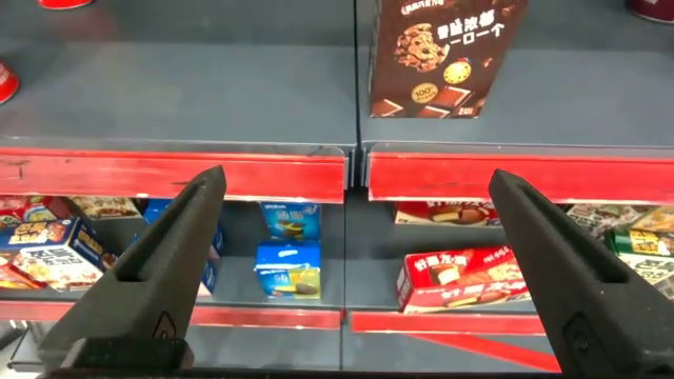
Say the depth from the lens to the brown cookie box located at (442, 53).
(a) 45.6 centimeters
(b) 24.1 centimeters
(b) 24.1 centimeters

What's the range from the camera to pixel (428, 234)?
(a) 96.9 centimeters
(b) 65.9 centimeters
(b) 65.9 centimeters

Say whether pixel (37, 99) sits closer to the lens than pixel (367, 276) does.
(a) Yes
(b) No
(a) Yes

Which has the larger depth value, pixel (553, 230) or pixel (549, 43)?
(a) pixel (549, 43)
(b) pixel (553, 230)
(a) pixel (549, 43)

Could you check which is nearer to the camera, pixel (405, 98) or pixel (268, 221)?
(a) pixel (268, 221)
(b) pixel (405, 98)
(b) pixel (405, 98)

